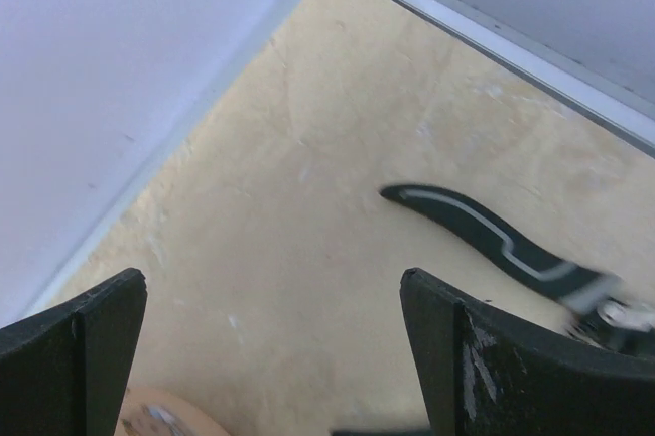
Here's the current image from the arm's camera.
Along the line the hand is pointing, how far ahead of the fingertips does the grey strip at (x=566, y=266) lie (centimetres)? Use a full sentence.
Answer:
Along the gripper's pointing direction, the grey strip at (x=566, y=266) lies ahead of the fingertips by 1.9 centimetres.
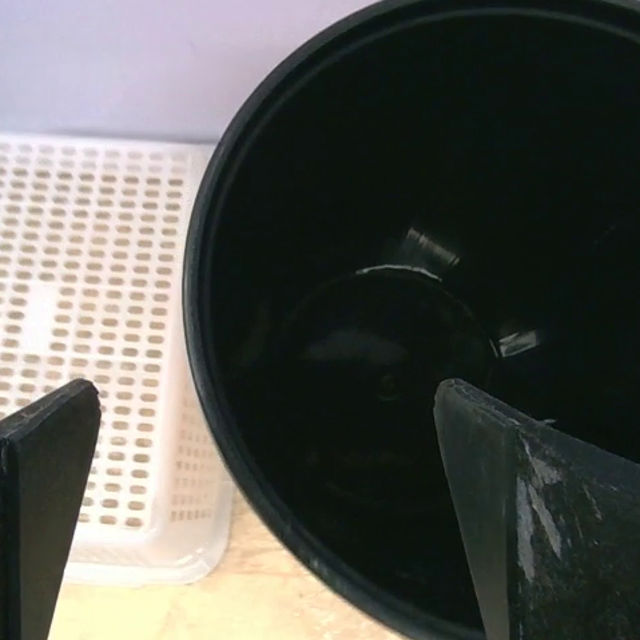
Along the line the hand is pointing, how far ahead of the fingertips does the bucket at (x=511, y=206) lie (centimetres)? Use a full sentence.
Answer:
Along the gripper's pointing direction, the bucket at (x=511, y=206) lies ahead of the fingertips by 16.9 centimetres.
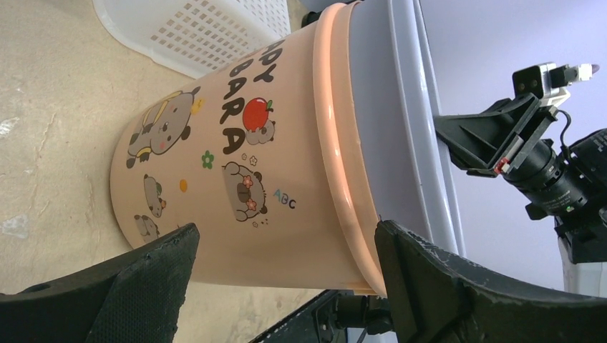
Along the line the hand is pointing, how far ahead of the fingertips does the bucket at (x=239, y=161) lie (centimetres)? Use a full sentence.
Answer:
Along the gripper's pointing direction, the bucket at (x=239, y=161) lies ahead of the fingertips by 5.1 centimetres.
